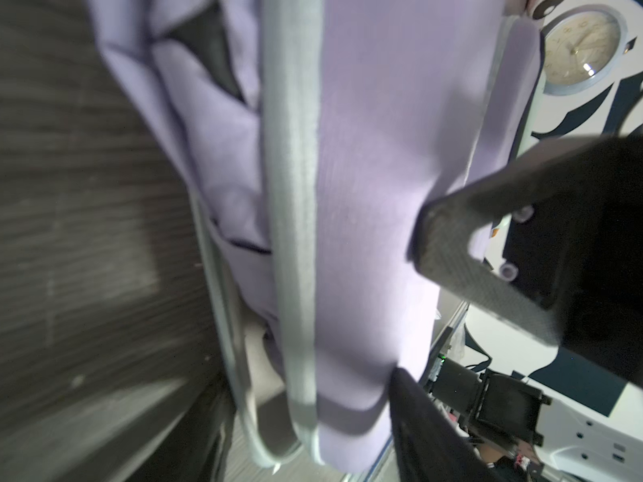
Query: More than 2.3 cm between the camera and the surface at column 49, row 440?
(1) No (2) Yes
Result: (2) Yes
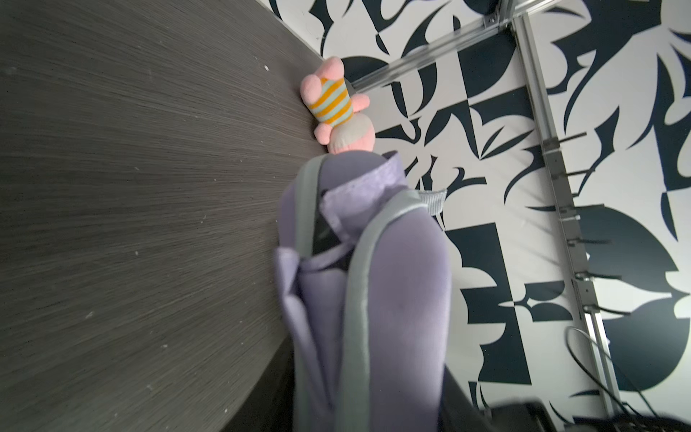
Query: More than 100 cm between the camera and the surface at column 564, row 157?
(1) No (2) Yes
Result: (1) No
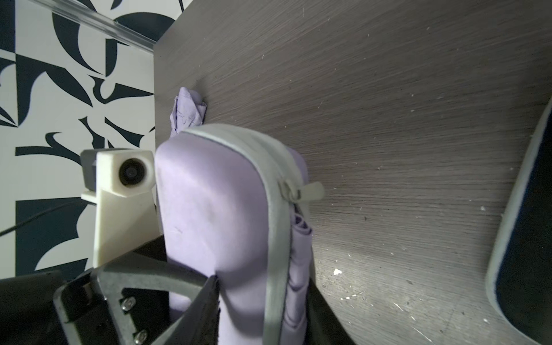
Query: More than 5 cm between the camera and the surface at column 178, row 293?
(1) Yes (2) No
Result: (1) Yes
